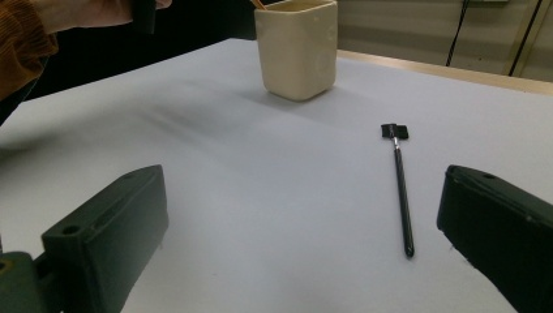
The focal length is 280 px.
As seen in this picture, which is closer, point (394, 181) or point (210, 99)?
point (394, 181)

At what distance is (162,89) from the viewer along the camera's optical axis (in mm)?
464

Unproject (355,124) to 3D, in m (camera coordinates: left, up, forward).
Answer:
(-0.089, 0.036, 0.316)

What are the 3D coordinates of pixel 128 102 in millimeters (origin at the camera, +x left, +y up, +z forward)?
(226, 84, 433)

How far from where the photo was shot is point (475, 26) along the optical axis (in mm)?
1191

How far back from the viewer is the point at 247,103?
0.388 m

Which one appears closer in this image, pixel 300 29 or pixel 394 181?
pixel 394 181

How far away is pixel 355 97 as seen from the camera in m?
0.369

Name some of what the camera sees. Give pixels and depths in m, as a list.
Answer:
- brush (399,181): 0.229 m
- cup (298,50): 0.327 m

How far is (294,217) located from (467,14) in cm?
141.3

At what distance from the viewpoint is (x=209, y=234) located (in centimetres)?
21.1

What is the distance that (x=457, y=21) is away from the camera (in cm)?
121.4

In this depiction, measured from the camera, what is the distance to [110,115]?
1.314 ft

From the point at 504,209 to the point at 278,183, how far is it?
191mm

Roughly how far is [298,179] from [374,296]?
11.4 cm

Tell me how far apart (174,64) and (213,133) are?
0.325 metres

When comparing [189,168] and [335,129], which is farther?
[335,129]

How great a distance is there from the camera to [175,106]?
40.4 centimetres
